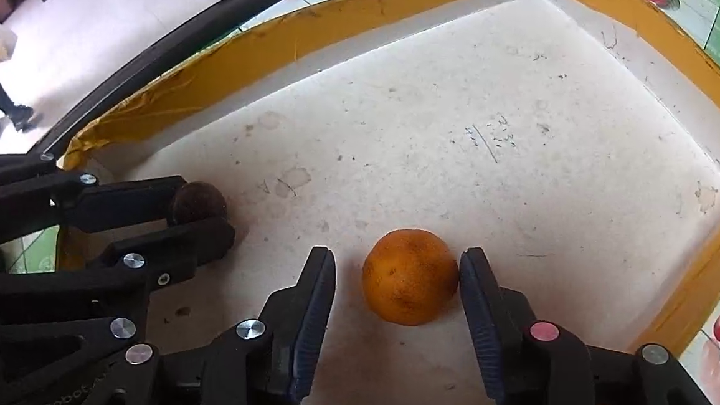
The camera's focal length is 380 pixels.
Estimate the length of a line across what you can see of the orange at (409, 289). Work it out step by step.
Real size ≈ 3.2 cm
Opposite edges: (409, 228), (409, 326)
Size in pixels = 326 − 228 = 98 px
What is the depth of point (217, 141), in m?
0.173
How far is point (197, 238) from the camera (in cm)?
12.3
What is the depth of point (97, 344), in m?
0.063
